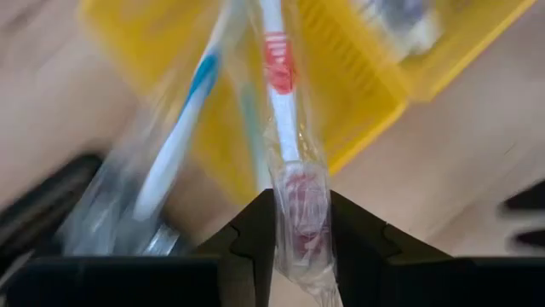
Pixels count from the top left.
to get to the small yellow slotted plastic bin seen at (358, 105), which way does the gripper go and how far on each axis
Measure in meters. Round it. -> Right by 0.05 meters, up by 0.02 meters and forward by 0.09 meters.
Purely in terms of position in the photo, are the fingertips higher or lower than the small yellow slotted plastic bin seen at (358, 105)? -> Lower.
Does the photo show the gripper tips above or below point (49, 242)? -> Above.
